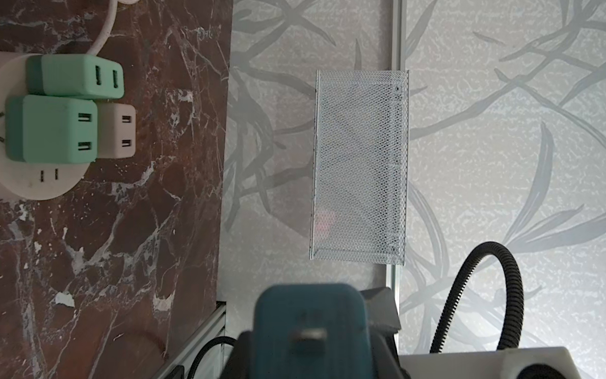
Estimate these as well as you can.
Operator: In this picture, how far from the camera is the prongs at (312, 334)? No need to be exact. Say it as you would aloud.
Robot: eight centimetres
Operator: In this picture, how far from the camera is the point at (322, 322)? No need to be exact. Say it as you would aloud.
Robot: eight centimetres
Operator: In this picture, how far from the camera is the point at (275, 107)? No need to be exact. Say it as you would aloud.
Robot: seventy-seven centimetres
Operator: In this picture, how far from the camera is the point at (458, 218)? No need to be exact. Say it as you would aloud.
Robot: seventy-four centimetres
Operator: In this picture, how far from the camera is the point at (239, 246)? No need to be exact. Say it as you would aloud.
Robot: seventy-nine centimetres
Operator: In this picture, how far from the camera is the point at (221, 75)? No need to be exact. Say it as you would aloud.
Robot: sixty-eight centimetres
